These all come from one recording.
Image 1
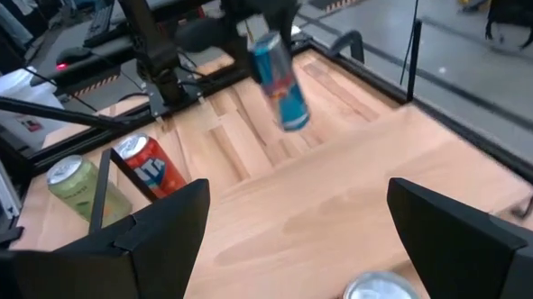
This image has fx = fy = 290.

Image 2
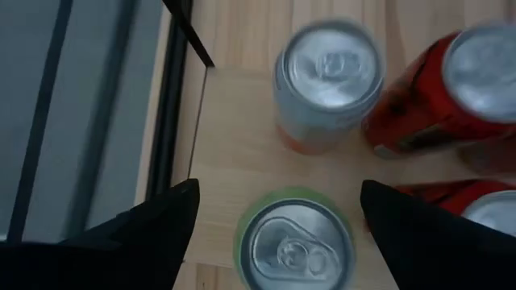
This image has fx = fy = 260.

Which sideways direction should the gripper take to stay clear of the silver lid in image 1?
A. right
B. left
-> A. right
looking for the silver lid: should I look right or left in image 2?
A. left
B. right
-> B. right
